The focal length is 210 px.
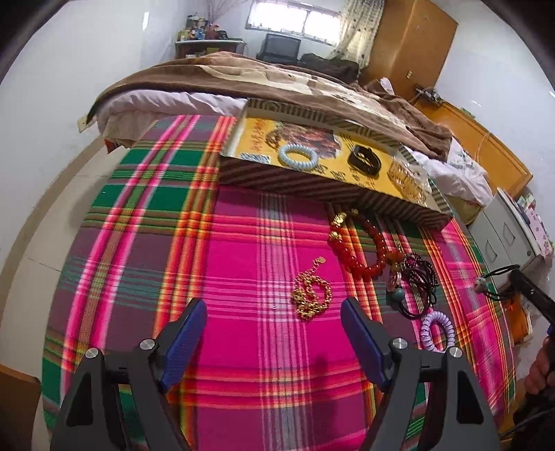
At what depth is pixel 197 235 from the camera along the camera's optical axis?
0.547ft

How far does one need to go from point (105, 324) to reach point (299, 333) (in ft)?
0.450

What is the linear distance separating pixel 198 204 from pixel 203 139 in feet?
0.441

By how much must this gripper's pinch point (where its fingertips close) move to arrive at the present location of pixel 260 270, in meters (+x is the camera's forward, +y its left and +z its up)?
(0.030, 0.011, 0.014)

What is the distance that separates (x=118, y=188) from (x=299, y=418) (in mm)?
260

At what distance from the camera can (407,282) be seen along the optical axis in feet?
0.601

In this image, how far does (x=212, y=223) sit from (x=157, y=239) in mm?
50

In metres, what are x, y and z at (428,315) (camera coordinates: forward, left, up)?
(0.157, -0.147, -0.070)

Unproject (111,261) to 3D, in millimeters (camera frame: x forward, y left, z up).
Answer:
(133, 130, -15)

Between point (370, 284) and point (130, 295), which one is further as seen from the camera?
point (370, 284)

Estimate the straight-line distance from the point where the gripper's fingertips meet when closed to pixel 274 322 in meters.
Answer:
0.020

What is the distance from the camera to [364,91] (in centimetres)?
141.5

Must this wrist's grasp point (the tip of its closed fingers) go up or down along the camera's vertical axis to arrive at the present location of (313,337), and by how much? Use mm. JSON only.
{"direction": "down", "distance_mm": 31}

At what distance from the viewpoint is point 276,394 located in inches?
4.22

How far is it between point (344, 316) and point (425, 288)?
5.53 inches

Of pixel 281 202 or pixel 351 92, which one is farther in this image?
pixel 351 92

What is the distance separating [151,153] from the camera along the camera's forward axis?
22.4cm

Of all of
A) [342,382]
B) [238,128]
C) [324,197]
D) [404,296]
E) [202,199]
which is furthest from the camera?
[238,128]

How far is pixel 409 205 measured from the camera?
8.53 inches

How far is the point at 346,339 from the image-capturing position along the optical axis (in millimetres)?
138

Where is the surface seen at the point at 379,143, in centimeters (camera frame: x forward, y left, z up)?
(37.3, -21.9, 20.9)

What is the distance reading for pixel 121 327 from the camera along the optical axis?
10.8 cm

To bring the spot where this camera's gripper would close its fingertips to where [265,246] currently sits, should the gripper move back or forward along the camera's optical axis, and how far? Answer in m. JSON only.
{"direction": "forward", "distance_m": 0.044}

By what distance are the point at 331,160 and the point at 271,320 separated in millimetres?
240

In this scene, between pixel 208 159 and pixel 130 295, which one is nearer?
pixel 130 295

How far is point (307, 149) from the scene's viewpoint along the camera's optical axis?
26.9 centimetres

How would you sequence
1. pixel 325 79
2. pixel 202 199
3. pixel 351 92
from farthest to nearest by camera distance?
pixel 325 79 → pixel 351 92 → pixel 202 199
